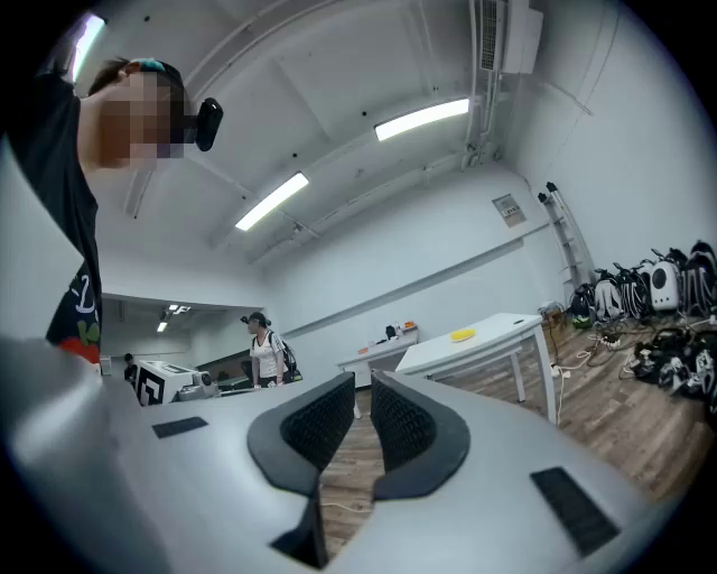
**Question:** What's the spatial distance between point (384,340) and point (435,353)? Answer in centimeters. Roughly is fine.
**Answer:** 184 cm

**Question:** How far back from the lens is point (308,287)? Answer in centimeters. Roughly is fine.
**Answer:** 329 cm

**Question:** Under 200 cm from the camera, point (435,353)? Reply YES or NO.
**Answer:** YES

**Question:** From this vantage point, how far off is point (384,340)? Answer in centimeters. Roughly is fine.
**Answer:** 268 cm

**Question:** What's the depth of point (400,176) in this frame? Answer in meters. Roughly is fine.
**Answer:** 2.45 m

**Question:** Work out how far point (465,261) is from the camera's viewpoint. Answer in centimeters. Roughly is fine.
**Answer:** 246 cm

